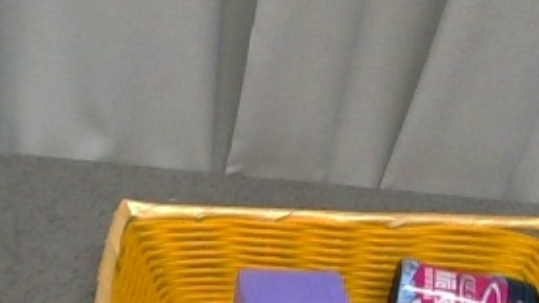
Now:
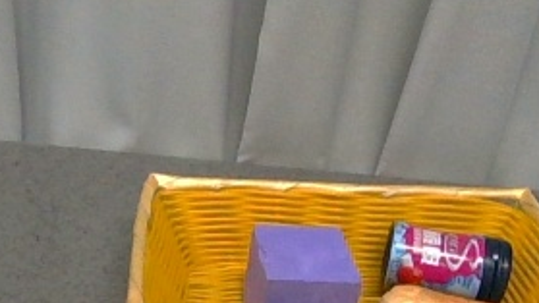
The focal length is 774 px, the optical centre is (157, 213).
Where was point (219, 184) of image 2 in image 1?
[201, 212]
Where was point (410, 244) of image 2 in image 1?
[420, 286]
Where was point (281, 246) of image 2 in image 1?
[270, 297]
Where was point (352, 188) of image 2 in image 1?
[354, 216]
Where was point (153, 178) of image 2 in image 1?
[125, 206]
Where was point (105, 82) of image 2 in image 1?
[76, 85]
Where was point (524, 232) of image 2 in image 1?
out of view
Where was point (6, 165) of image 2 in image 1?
out of view
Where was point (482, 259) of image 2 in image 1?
out of view
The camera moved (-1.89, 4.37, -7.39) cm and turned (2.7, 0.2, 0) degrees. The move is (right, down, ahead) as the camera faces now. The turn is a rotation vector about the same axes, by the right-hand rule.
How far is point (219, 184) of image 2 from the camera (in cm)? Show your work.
Same point in image 1: (201, 212)
Lens distortion: small
Without the rotation = (201, 212) rotated by (-2.7, -0.2, 0) degrees = (198, 248)
Parallax in y = 248 - 184 = 64 px
Pixels from centre = 248 - 213 = 35 px
Depth = (focal length * move down - pixels from centre * move ahead) / parallax = (774 * 4.37 - 35 * (-7.39)) / 64 = (3382.38 - (-258.65)) / 64 = 3641.03 / 64 = 56.9 cm
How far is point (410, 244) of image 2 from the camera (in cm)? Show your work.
Same point in image 1: (420, 286)
Lens distortion: small
Without the rotation = (420, 286) rotated by (-2.7, -0.2, 0) degrees = (418, 323)
Parallax in y = 323 - 244 = 79 px
Pixels from centre = 323 - 213 = 110 px
Depth = (focal length * move down - pixels from centre * move ahead) / parallax = (774 * 4.37 - 110 * (-7.39)) / 79 = (3382.38 - (-812.9)) / 79 = 4195.28 / 79 = 53.1 cm
